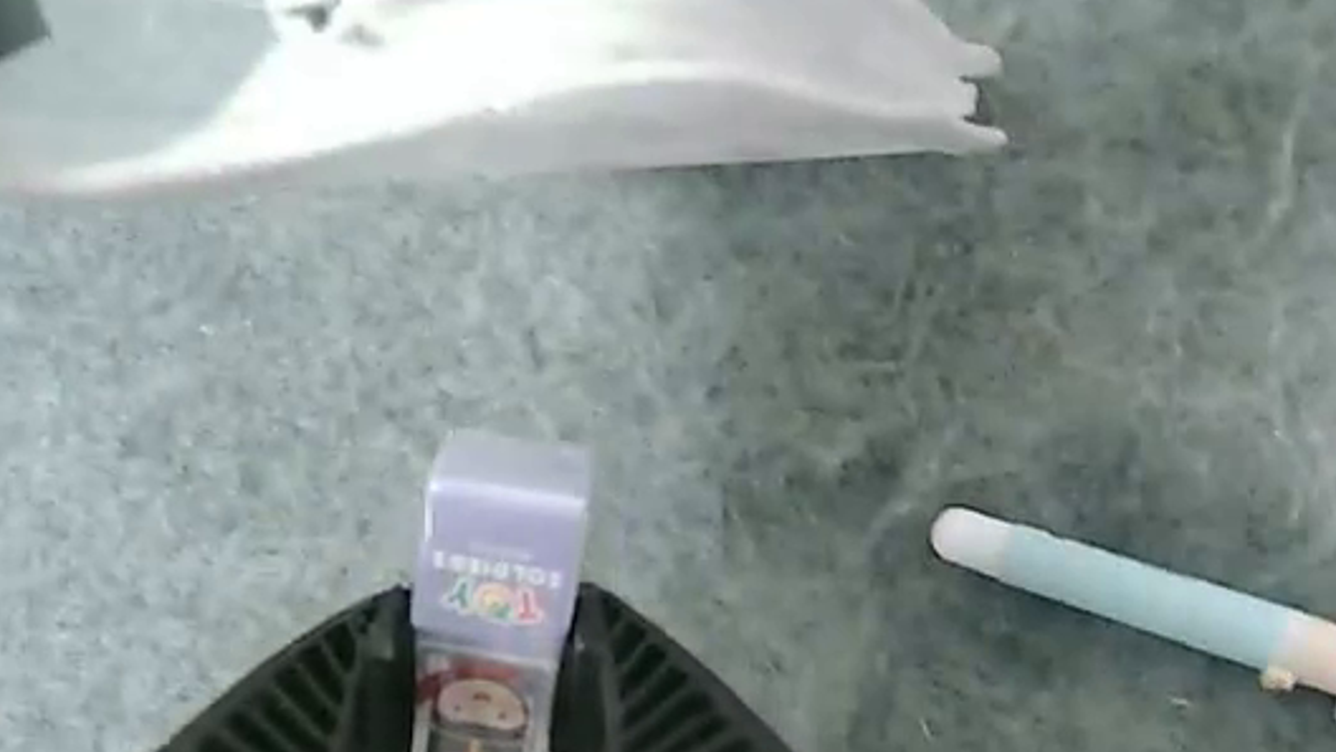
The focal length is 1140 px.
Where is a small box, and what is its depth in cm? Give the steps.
Location: (502, 520)
Opposite edges: (419, 694), (549, 712)
Apparent size = sqrt((549 - 419)**2 + (712 - 694)**2) = 131 px
Actual size ~ 1.5 cm
Depth = focal length * actual size / apparent size = 1140 * 1.5 / 131 = 13.1 cm
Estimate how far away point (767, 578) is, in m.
0.254
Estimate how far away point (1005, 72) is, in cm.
26.7
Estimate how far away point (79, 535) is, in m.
0.356
